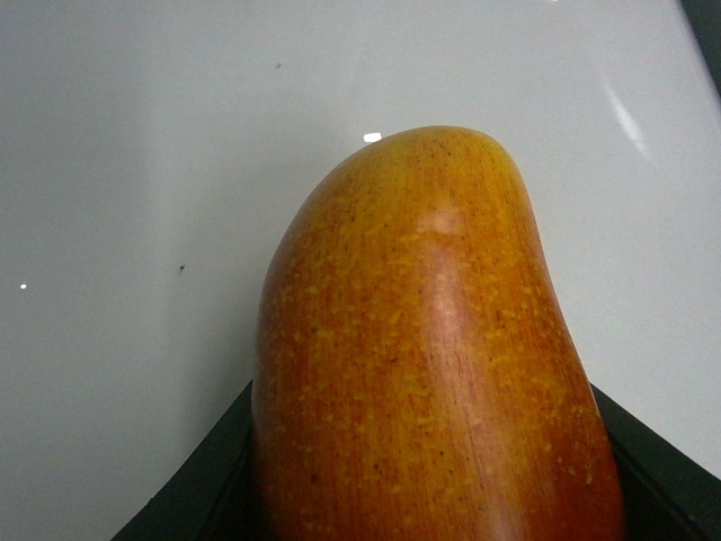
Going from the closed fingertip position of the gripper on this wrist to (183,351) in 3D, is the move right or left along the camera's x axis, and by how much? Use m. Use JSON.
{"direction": "left", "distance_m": 0.053}

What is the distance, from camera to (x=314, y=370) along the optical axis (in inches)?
2.38

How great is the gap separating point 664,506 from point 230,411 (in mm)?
67

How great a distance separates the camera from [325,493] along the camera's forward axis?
0.057 m

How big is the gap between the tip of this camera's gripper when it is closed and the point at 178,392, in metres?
0.053

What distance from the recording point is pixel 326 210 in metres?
0.071

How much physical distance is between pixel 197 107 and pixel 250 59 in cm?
2.1

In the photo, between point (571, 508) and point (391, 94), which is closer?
point (571, 508)

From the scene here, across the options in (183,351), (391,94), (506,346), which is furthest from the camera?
(391,94)

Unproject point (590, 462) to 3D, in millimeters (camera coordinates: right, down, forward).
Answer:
(32, 27, 65)

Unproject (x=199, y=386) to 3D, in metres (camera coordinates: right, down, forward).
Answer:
(-0.040, 0.025, 0.105)

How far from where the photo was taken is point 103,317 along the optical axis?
105 millimetres

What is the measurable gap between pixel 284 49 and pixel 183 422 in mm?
105

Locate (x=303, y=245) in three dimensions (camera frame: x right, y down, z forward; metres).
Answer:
(-0.011, -0.005, 0.069)

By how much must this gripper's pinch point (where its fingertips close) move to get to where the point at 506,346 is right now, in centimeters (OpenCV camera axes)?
(1.0, -1.3, -3.8)

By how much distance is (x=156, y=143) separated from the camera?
11.7 centimetres

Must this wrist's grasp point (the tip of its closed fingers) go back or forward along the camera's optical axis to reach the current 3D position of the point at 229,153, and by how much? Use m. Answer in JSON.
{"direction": "forward", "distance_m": 0.020}

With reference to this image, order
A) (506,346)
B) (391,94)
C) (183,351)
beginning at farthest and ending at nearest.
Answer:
(391,94), (183,351), (506,346)

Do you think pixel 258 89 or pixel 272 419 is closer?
pixel 272 419

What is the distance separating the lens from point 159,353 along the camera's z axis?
10.5 cm

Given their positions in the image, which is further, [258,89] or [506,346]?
[258,89]

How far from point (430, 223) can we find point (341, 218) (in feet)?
0.044

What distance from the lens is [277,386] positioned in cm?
6.7

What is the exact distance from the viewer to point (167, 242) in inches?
4.38

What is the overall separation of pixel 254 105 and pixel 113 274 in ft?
0.190

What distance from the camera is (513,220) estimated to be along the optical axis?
0.072 m

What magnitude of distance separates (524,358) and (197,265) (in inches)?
3.21
